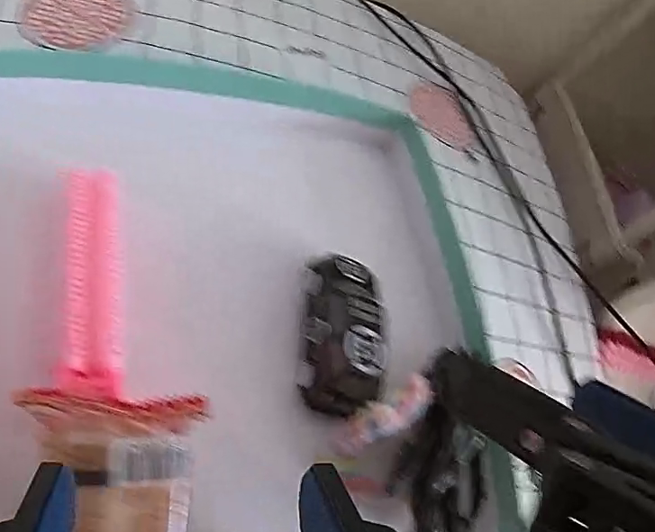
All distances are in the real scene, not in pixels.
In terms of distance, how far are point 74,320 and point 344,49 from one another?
28.4cm

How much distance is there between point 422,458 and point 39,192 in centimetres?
19.6

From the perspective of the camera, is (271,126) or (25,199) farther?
(271,126)

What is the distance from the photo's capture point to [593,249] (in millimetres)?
482

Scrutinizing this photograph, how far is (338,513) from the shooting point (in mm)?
93

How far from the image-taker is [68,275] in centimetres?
17.6

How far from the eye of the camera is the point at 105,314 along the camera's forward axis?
0.177m

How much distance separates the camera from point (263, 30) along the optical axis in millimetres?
338

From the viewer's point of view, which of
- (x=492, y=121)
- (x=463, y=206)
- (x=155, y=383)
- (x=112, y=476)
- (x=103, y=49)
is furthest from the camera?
(x=492, y=121)

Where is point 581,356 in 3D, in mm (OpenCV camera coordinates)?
(188, 58, 369)

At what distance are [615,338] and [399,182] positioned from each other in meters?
0.223

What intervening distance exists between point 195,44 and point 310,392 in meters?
0.209

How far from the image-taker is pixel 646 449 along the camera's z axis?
0.561 ft

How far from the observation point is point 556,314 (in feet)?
1.213

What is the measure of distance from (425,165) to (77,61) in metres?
0.191

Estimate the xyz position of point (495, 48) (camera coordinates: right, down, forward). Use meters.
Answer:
(0.188, -0.230, 0.541)

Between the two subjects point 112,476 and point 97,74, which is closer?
point 112,476

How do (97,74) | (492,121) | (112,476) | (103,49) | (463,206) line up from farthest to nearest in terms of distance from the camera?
(492,121) > (463,206) > (103,49) > (97,74) > (112,476)

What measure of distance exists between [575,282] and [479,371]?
0.212 meters

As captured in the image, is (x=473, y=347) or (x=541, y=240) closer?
(x=473, y=347)

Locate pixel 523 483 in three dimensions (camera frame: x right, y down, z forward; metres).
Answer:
(0.118, 0.117, 0.286)

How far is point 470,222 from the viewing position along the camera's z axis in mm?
355

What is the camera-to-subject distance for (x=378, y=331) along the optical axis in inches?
9.10
